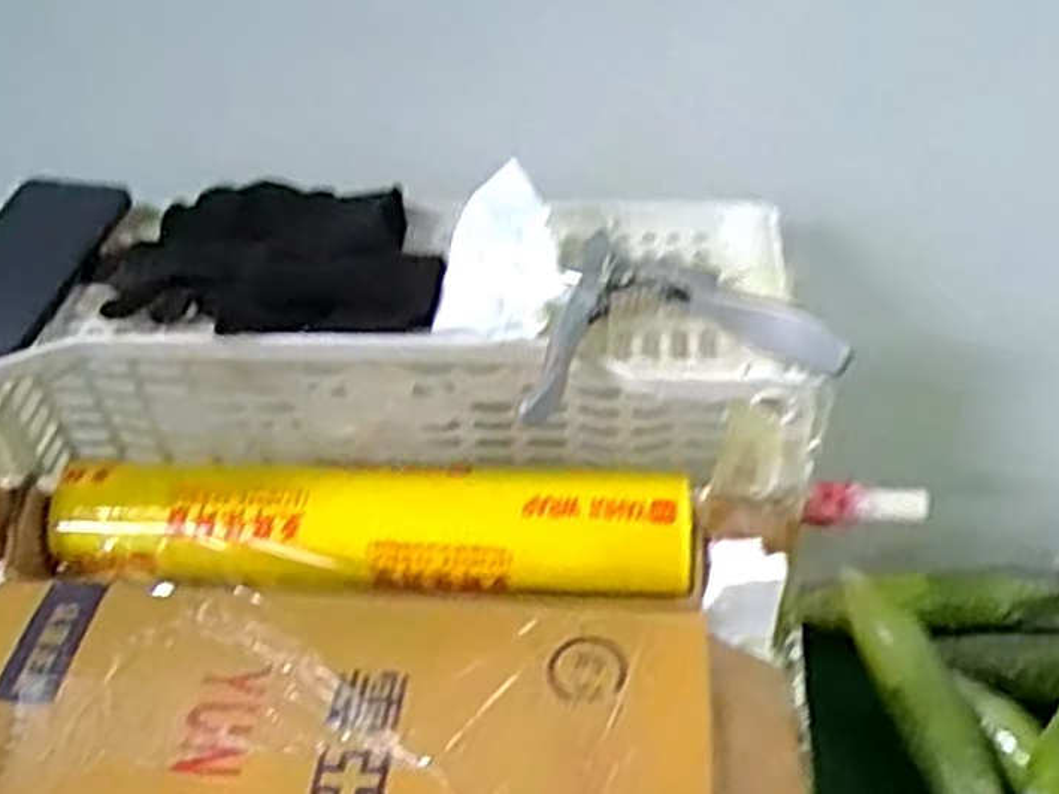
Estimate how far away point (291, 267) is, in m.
0.60
